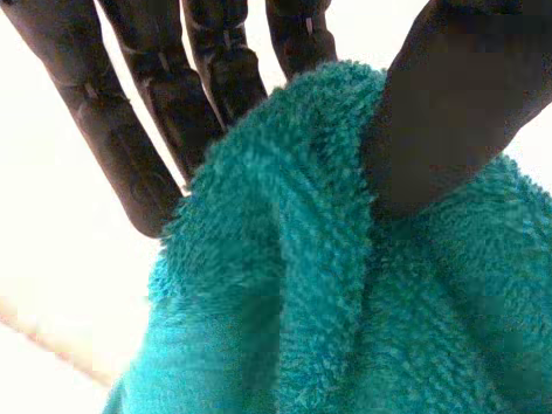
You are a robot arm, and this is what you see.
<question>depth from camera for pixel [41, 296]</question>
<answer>around 50.5 cm</answer>
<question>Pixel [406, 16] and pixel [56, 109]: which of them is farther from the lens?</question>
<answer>pixel [406, 16]</answer>
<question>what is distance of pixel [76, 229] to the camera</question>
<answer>around 50.4 cm</answer>
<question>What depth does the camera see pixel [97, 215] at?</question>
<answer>around 50.9 cm</answer>
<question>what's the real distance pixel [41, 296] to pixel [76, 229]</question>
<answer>around 8.4 cm</answer>
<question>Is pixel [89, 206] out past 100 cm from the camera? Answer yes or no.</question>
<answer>no</answer>
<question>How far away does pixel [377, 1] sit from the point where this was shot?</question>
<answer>around 56.2 cm</answer>
